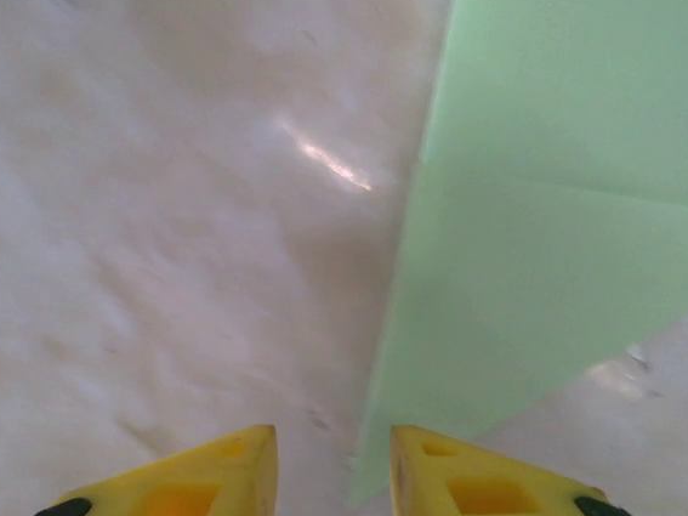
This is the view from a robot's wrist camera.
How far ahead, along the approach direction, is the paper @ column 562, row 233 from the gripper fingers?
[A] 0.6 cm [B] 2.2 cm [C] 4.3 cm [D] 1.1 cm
[C] 4.3 cm
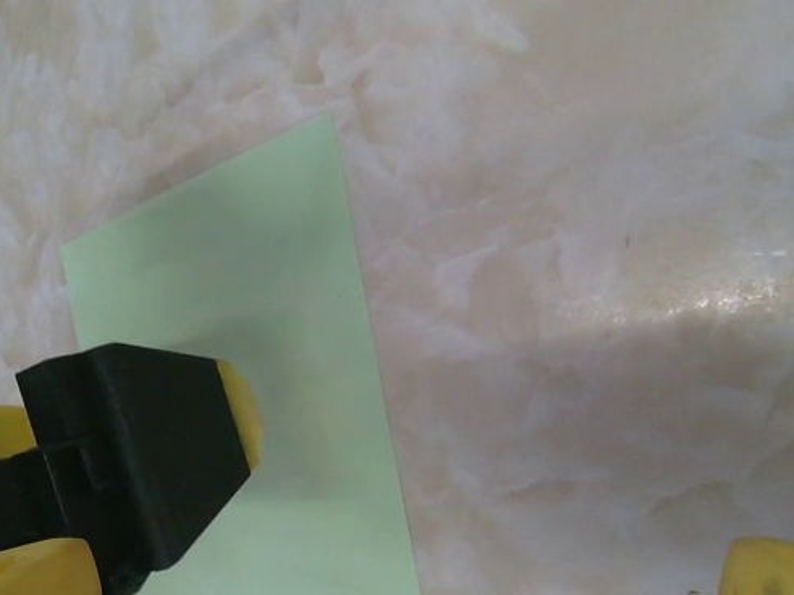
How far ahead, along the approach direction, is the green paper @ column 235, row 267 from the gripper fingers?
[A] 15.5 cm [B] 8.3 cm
[A] 15.5 cm
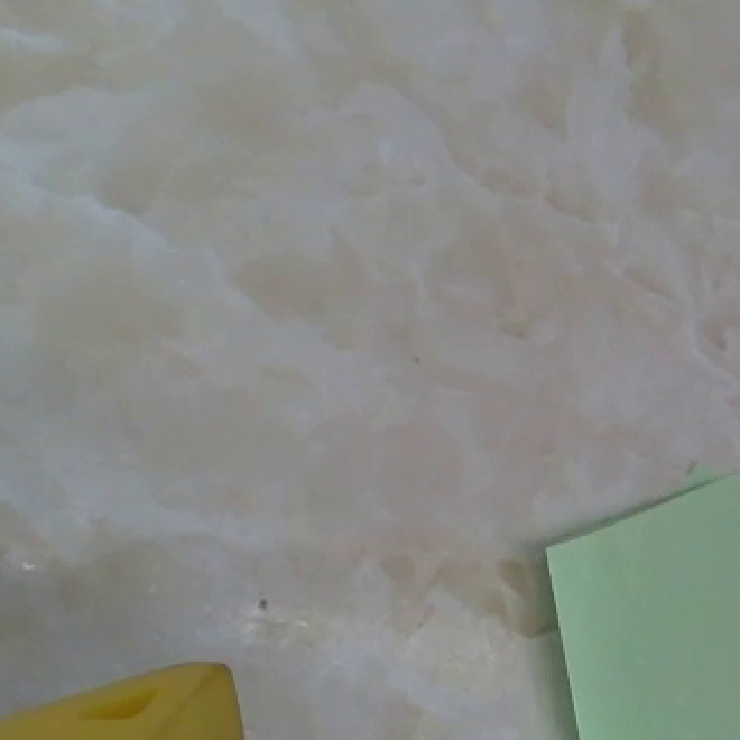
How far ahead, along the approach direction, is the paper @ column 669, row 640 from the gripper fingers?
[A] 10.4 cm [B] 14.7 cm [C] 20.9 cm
[B] 14.7 cm
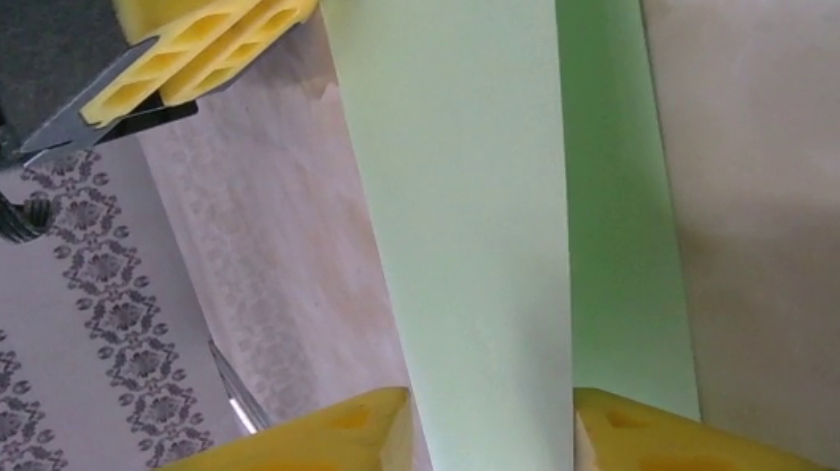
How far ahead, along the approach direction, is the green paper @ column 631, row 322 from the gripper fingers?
0.8 cm
